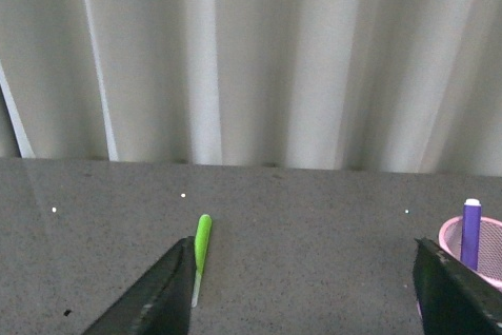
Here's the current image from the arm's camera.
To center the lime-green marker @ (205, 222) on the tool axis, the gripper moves 8 cm left and 25 cm down.
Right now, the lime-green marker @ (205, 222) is 43 cm from the gripper tips.
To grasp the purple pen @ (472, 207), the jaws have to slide right.
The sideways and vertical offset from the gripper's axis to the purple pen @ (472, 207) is 19 cm right and 17 cm down.
